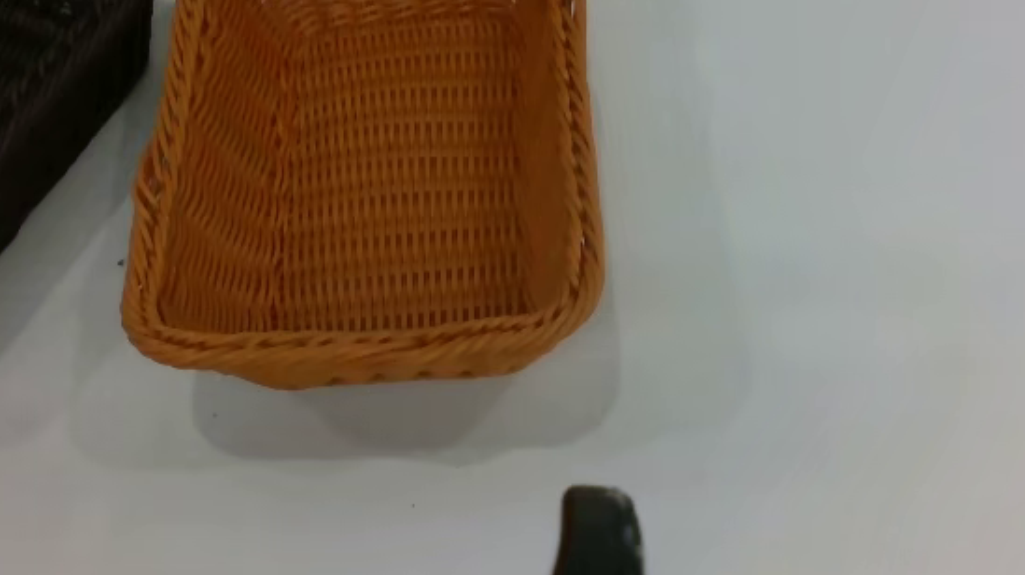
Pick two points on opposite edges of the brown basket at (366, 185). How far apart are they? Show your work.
True size: about 20.1 cm
Edge pixels: (164, 100), (590, 130)
Size in pixels = sqrt((590 - 164)^2 + (130 - 100)^2) = 427 px
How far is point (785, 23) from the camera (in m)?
0.630
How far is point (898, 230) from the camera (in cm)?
55.0
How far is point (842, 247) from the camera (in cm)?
54.8
